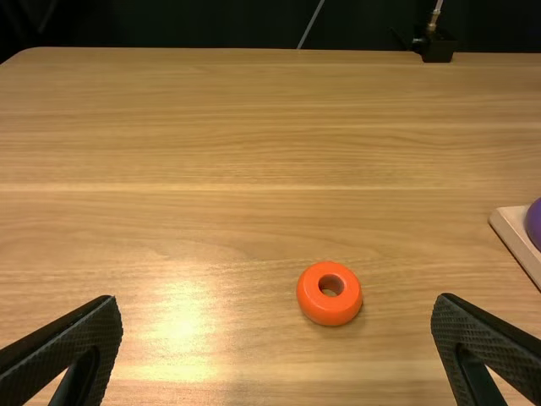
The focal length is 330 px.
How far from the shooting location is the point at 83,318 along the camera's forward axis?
2.80 inches

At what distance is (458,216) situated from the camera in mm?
288

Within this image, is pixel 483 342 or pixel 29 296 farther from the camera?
pixel 29 296

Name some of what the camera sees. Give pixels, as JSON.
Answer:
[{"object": "orange ring", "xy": [327, 311]}]

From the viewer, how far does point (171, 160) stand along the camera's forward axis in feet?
1.108

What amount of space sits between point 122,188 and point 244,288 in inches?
6.22

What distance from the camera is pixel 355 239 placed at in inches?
10.52

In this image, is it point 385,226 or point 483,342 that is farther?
point 385,226

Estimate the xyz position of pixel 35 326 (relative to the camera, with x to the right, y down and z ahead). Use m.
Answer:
(-0.153, 0.081, 0.211)

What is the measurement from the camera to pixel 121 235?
0.266 meters

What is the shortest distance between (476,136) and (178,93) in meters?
0.374

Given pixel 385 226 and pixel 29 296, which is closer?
pixel 29 296

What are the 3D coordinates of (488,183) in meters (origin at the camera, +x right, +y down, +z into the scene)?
(0.210, -0.018, 0.321)

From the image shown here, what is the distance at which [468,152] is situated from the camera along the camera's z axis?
357 mm

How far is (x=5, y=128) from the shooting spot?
0.377 m

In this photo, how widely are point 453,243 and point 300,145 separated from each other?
177mm

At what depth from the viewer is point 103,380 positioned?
73mm

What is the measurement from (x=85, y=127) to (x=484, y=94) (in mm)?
522
